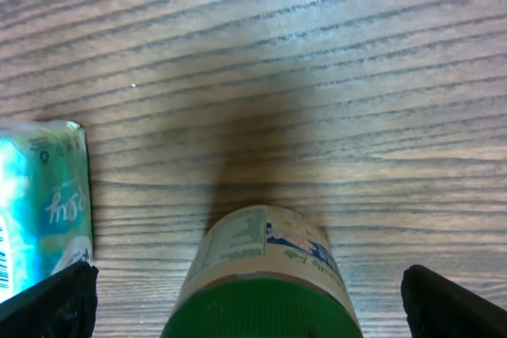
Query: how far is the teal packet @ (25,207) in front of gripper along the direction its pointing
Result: 0.6 in
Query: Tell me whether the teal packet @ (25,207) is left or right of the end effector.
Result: Left
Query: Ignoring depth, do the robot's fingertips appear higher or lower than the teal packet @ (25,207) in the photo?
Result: Lower
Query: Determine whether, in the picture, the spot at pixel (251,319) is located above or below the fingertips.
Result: Below
